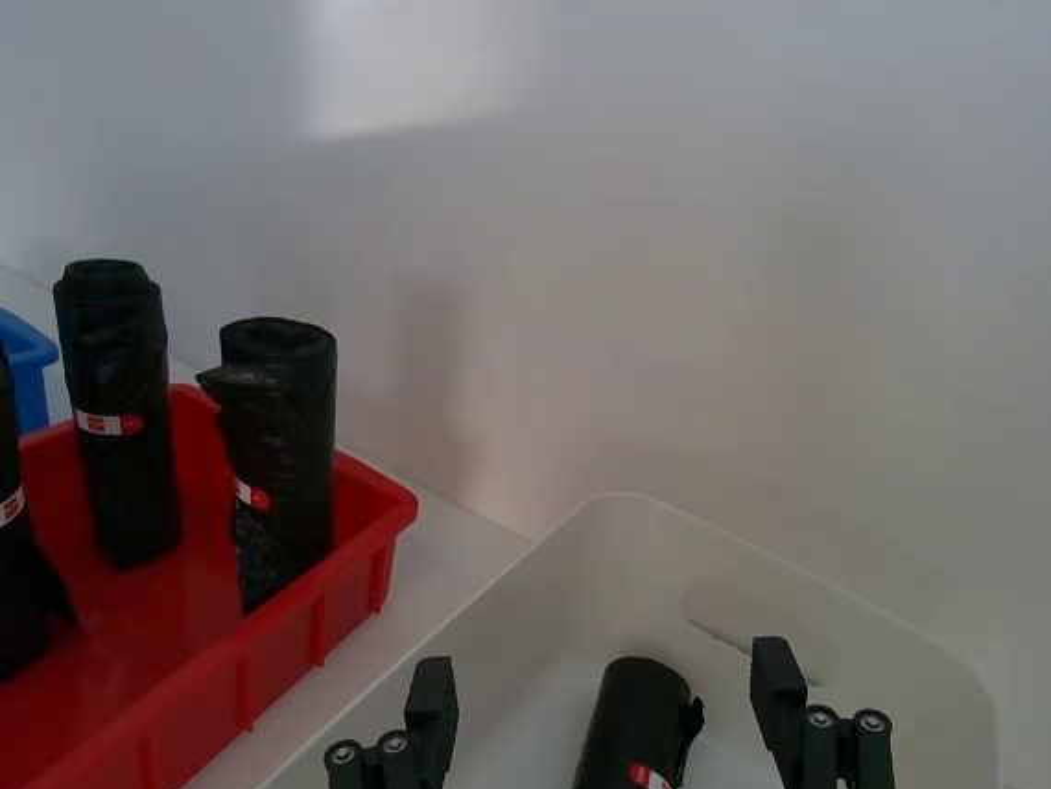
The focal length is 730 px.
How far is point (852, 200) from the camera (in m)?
0.330
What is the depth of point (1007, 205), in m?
0.304
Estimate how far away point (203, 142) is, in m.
0.488
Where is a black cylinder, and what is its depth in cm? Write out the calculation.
Pixel: (638, 740)
Endpoints: (588, 733), (685, 761)
Apparent size = √((685 - 588)² + (761 - 733)²) = 101 px
Physical size ≈ 4.8 cm
Distance from the camera = focal length × physical size / apparent size = 730 × 4.8 / 101 = 34.7 cm
